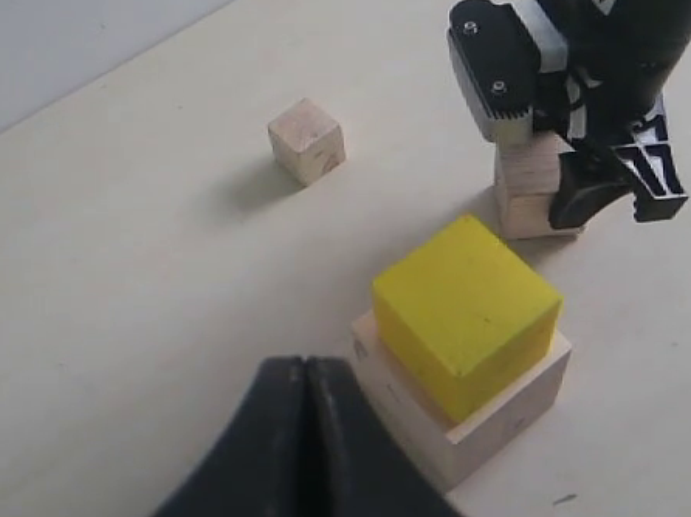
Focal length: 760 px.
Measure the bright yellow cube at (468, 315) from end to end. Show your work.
Physical span ≈ 7.7 cm
Opposite edges: (414, 253), (520, 374)
Span in the image = √((520 − 414)² + (374 − 253)²) = 161 px
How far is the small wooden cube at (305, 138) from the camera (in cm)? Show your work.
Physical span ≈ 5.2 cm
Opposite edges: (287, 112), (328, 170)
Span in the image = √((328 − 287)² + (170 − 112)²) = 71 px
Distance = focal length × physical span ÷ span in the image = 760 × 5.2 ÷ 71 = 55.7 cm
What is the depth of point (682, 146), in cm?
53.1
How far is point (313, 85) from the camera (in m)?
0.618
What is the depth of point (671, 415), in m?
0.430
